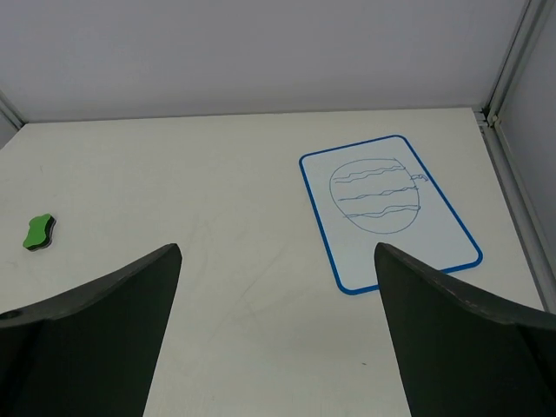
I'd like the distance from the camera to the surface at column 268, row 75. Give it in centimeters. It's roughly 72.7 cm from the lens.
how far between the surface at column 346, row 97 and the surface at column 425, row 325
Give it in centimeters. About 70.8 cm, straight-line.
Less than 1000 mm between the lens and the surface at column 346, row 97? yes
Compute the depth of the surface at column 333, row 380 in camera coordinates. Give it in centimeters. Approximately 40.2 cm.
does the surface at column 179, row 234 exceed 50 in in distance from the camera no
